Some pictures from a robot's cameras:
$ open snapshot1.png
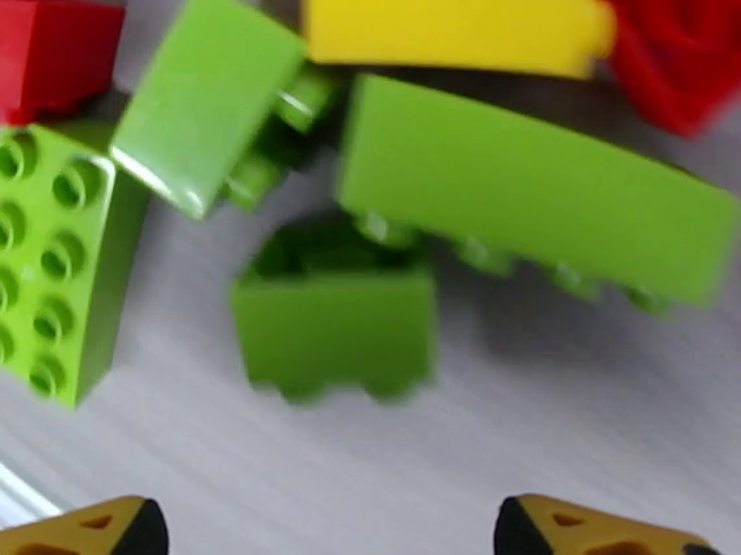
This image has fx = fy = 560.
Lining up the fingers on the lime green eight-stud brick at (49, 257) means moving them 6 cm to the left and 4 cm up.
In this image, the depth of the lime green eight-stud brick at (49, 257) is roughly 10 cm.
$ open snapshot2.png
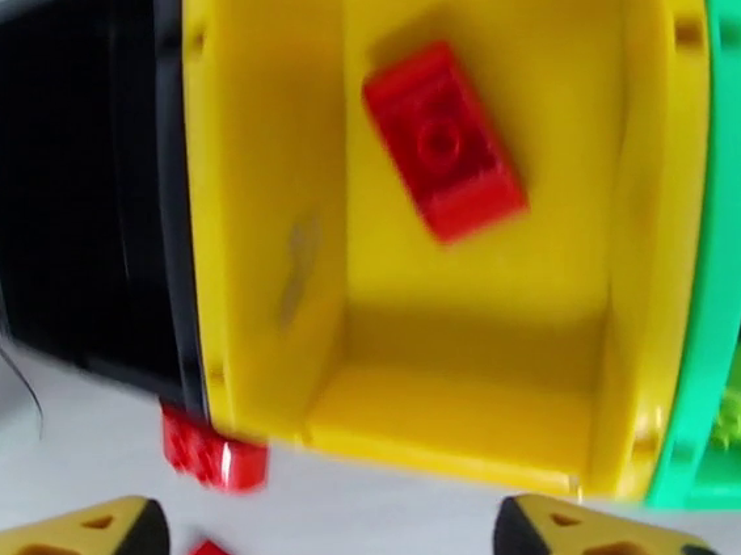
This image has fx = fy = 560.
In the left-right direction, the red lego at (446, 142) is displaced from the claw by 3 cm to the right.
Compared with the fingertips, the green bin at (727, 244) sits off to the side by 7 cm to the right.
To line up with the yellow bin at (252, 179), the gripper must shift left.
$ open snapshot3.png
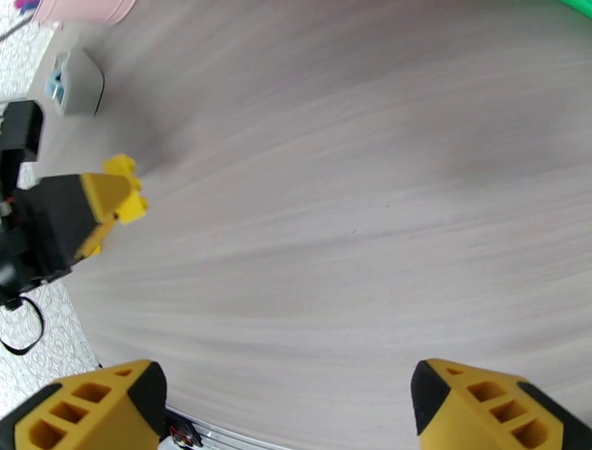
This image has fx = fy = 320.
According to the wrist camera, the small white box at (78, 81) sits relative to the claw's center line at 11 cm up.
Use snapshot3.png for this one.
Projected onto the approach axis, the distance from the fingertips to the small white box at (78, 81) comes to 23 cm.
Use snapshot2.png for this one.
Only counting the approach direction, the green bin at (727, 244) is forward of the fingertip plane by 2 cm.
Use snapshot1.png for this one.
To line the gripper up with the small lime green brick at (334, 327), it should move 0 cm to the left and 4 cm up.
